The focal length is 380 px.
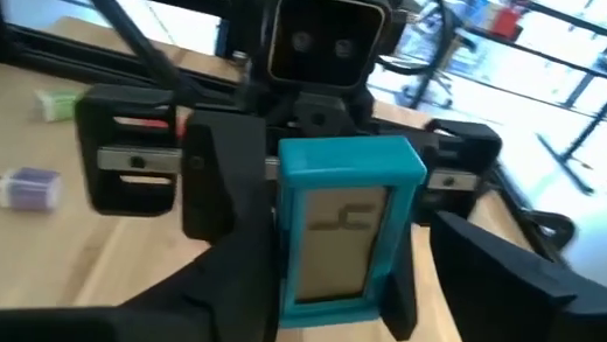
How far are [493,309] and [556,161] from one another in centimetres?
332.0

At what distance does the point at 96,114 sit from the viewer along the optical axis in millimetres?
141

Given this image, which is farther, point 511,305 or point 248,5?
point 248,5

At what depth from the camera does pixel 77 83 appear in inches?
19.70

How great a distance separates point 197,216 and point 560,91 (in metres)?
4.160

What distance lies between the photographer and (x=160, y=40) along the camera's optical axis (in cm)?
63.6

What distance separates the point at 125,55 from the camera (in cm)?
54.7

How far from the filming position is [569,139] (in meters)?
3.175

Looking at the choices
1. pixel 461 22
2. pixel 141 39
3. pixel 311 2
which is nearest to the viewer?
pixel 311 2

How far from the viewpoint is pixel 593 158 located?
119.36 inches

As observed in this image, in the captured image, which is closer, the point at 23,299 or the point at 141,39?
the point at 23,299

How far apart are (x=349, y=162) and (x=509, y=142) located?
3.171 metres

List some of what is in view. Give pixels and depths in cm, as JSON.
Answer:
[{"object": "slab", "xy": [346, 231], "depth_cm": 10.0}]

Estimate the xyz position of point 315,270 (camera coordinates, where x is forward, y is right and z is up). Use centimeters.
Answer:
(10.7, 0.4, -2.8)

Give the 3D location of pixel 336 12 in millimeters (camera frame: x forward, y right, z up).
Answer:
(150, 13, 64)

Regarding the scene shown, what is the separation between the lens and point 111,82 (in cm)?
50.7

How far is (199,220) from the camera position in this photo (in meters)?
0.156

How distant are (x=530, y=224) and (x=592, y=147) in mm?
3394
